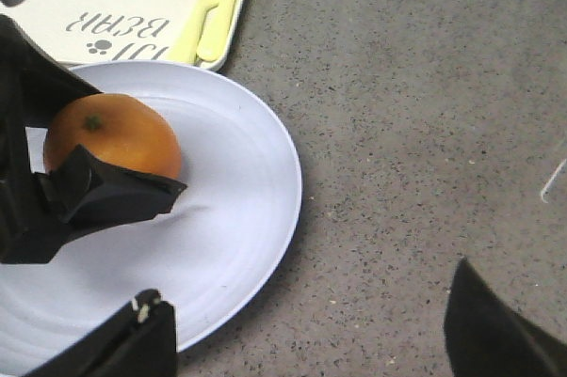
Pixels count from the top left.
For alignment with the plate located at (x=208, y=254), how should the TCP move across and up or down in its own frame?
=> To center the plate located at (x=208, y=254) on the tool axis, the gripper moves 0.058 m to the left and 0.061 m down.
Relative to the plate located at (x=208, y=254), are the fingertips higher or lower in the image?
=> In the image, the fingertips appear lower than the plate located at (x=208, y=254).
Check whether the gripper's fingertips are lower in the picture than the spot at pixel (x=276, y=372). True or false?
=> False.
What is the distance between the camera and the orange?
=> It's 0.255 m away.
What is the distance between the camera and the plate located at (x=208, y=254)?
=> It's 0.276 m away.
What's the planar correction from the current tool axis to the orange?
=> 0.102 m to the left and 0.013 m up in the gripper's own frame.
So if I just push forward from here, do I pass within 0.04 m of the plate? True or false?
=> false
